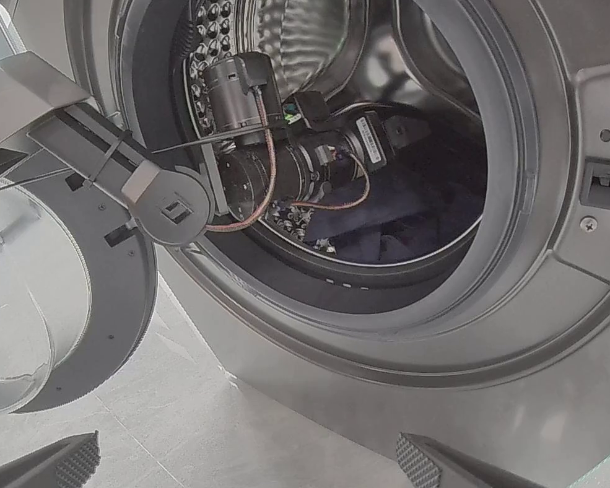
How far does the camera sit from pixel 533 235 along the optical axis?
151 mm

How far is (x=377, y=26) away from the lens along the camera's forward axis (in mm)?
358

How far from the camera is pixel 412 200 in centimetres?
37.9

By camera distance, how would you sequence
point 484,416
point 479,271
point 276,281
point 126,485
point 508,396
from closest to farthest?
point 479,271 < point 508,396 < point 484,416 < point 276,281 < point 126,485

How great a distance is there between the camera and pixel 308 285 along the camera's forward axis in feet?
1.104

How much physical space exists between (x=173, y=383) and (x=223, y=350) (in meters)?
0.233

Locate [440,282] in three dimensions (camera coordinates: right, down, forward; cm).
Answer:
(10.0, 2.7, 23.2)

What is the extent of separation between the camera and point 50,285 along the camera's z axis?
285 mm

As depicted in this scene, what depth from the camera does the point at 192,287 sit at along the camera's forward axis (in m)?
0.420

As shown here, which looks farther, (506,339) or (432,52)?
(432,52)

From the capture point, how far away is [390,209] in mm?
369

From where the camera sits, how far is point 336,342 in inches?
12.59

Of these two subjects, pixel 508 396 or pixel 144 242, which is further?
pixel 144 242

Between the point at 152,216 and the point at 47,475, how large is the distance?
0.176 meters

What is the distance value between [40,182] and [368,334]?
35.2 centimetres

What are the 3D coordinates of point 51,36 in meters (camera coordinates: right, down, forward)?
(-0.239, -0.219, 0.228)

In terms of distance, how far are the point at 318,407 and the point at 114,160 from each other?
0.434 m

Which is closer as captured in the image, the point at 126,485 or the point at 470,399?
the point at 470,399

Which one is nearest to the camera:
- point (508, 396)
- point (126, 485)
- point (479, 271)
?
point (479, 271)

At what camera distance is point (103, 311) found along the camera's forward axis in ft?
1.116

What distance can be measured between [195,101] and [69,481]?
1.159ft

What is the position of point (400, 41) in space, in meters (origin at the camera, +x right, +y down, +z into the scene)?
(0.121, -0.241, 0.356)

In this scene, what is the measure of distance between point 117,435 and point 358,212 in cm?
67.2
